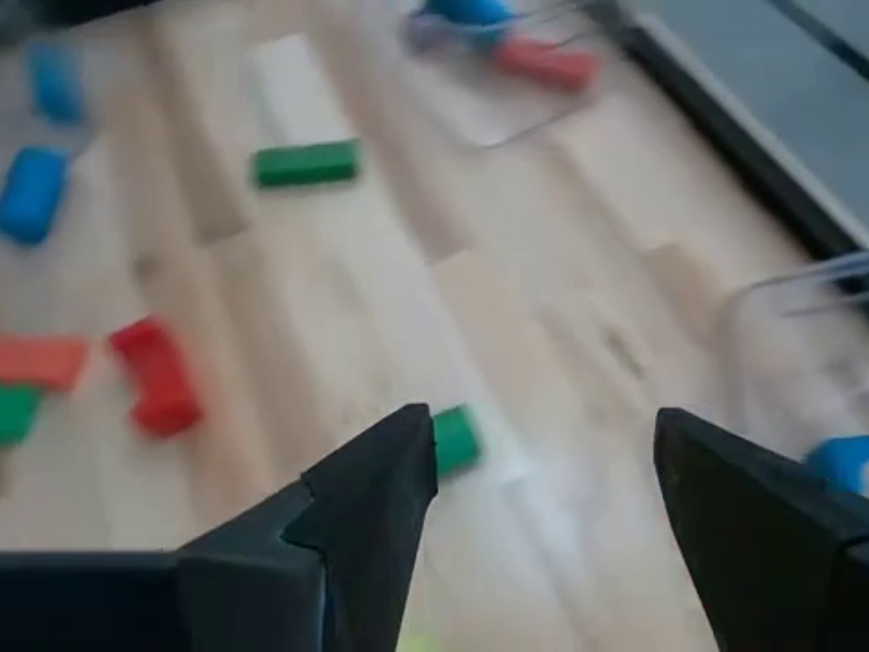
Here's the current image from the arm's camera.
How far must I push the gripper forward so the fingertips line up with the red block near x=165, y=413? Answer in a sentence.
Along where the gripper points, the separation between its tips and the red block near x=165, y=413 is 18.1cm.
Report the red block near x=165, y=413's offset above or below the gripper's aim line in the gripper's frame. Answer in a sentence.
For the arm to point straight at the red block near x=165, y=413, its up/down shift in the gripper's own frame is 9.7cm down.
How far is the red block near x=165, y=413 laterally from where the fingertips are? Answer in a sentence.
The lateral offset of the red block near x=165, y=413 from the gripper fingertips is 18.6cm to the left.
